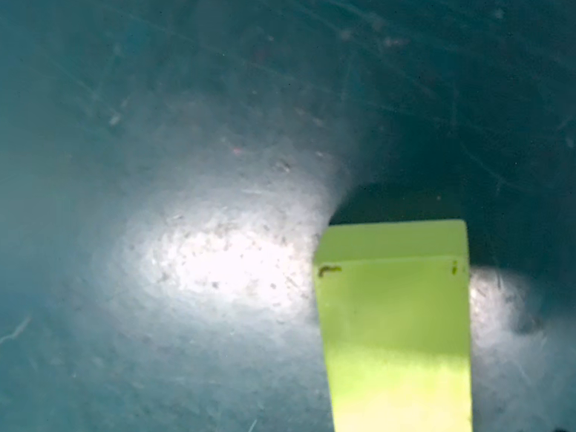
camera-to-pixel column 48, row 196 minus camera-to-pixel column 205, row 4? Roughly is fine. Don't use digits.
one inch
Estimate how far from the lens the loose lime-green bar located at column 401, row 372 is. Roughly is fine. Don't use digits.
four inches
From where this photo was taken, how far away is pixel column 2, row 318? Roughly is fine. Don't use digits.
six inches
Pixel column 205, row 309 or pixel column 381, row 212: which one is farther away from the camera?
pixel column 205, row 309
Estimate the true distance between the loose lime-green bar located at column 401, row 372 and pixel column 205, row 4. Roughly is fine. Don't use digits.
three inches
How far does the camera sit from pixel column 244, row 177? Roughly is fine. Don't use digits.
four inches
